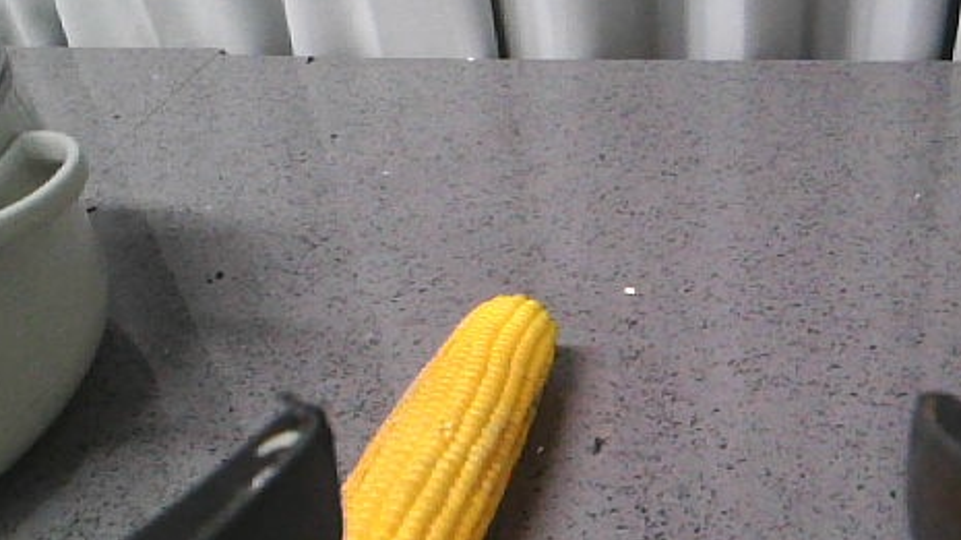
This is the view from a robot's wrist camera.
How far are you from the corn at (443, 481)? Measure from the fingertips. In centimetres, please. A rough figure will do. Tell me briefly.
I estimate 23 cm.

